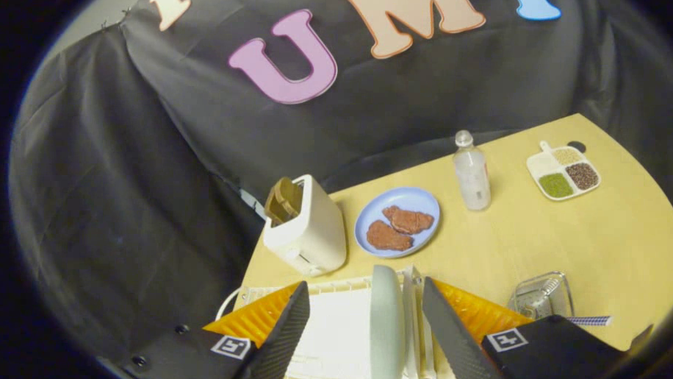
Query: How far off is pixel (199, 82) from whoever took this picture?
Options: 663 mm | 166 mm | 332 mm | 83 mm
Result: 663 mm
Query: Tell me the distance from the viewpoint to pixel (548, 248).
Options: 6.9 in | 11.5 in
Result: 11.5 in
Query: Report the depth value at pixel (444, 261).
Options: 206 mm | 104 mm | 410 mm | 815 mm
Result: 410 mm
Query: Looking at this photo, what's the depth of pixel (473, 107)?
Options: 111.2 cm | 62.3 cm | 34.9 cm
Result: 62.3 cm
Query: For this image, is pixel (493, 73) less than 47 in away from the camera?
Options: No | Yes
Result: Yes
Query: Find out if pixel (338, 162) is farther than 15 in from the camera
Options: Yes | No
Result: Yes
